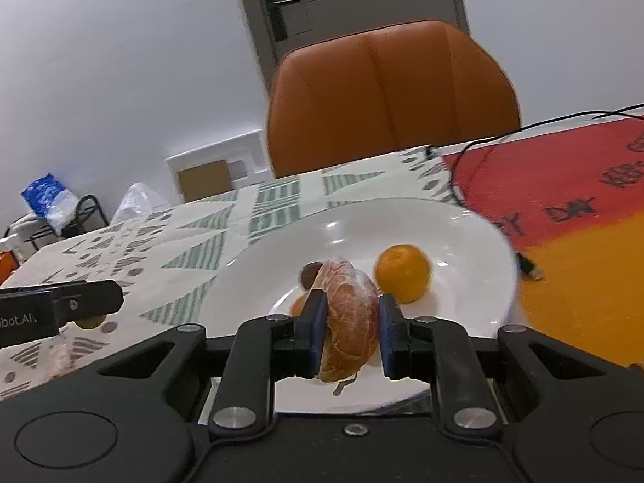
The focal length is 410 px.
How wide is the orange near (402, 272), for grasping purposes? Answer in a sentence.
That'd be about 3.8 centimetres.
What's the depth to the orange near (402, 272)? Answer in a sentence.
The orange near (402, 272) sits about 25.2 centimetres away.
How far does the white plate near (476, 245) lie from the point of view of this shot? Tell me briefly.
26.2 centimetres from the camera.
